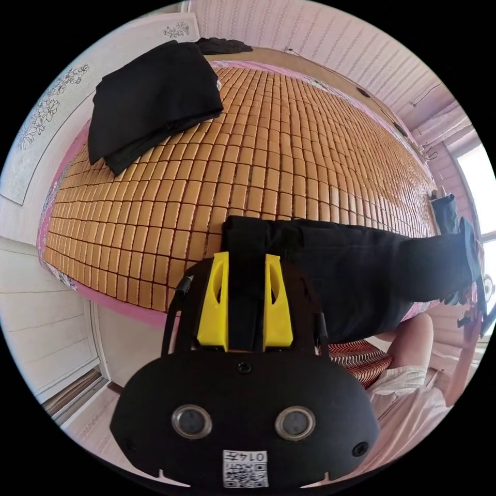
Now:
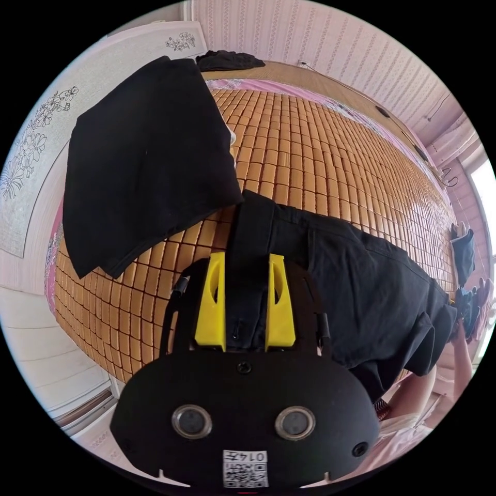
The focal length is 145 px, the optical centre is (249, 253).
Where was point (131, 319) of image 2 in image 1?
[122, 206]
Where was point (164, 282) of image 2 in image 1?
[159, 169]
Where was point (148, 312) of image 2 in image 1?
[139, 194]
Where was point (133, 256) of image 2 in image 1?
[138, 152]
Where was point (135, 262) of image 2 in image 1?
[136, 163]
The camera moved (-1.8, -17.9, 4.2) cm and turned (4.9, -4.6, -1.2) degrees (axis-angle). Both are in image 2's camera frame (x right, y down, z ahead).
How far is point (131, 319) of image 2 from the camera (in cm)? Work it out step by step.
Match in image 1: (122, 206)
Lens distortion: too large to triangulate
Depth ≈ 17.4 cm
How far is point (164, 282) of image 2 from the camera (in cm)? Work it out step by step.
Match in image 1: (159, 169)
Lens distortion: too large to triangulate
Depth ≈ 18.9 cm
